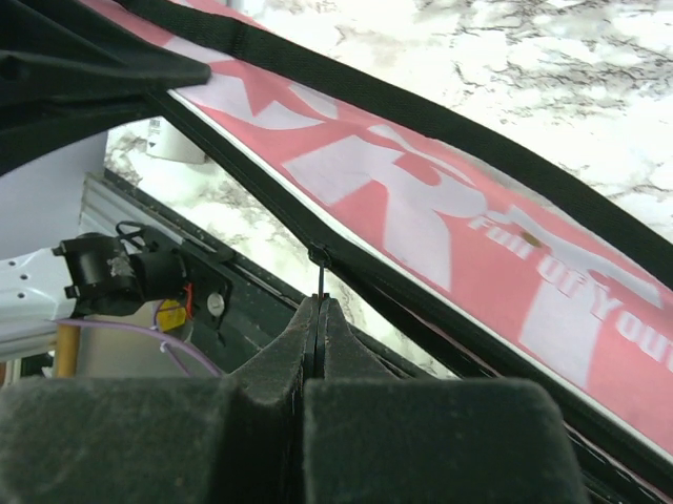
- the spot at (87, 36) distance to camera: 18 cm.
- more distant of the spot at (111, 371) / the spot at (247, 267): The spot at (111, 371).
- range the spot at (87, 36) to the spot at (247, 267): 33 cm.
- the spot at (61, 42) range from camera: 17 cm.
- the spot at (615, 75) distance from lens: 27 cm.
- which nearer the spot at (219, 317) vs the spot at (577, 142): The spot at (577, 142).
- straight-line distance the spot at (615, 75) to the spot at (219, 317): 45 cm.
